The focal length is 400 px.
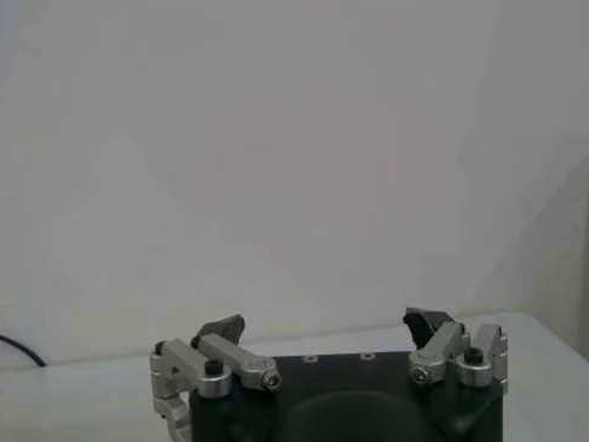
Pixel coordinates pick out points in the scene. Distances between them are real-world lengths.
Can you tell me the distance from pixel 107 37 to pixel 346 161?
0.35 meters

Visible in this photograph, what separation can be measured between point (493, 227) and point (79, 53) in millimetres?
602

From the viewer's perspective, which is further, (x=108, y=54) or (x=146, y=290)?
(x=146, y=290)

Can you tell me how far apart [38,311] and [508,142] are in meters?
0.72

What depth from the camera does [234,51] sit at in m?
0.51

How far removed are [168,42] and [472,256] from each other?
49.9cm

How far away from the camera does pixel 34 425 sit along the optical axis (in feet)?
1.51

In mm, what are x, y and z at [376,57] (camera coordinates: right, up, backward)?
(104, 207, -500)

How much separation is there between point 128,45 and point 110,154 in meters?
0.14

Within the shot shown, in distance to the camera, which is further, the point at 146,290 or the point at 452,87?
the point at 146,290

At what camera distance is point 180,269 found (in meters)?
0.58

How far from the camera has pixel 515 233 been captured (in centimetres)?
54.2

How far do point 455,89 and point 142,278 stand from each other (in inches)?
19.88

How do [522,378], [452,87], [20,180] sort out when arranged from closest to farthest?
[522,378] < [452,87] < [20,180]

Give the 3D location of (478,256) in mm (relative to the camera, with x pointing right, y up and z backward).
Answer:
(261, -50, -552)

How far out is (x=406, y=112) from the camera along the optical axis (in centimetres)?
51.3

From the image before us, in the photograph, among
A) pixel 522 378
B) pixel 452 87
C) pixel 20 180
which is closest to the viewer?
pixel 522 378

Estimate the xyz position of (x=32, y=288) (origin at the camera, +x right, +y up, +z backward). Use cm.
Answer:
(-39.2, -10.2, -59.6)

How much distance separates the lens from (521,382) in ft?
1.31

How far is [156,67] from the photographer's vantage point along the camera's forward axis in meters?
0.52

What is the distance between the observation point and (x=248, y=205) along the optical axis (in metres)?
0.55

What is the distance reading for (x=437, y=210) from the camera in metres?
0.54
